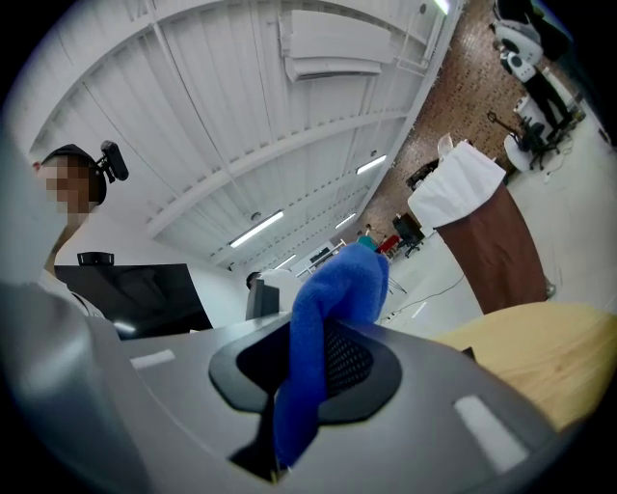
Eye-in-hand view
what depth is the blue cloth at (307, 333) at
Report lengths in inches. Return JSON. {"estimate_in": 3.1}
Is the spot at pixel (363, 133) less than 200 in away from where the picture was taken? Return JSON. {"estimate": true}
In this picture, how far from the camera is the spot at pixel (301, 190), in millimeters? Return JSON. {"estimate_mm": 3259}
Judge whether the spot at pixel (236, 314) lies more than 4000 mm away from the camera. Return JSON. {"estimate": false}
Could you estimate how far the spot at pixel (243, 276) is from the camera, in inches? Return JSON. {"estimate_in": 156.8}
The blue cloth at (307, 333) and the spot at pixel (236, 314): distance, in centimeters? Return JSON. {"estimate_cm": 324.3}
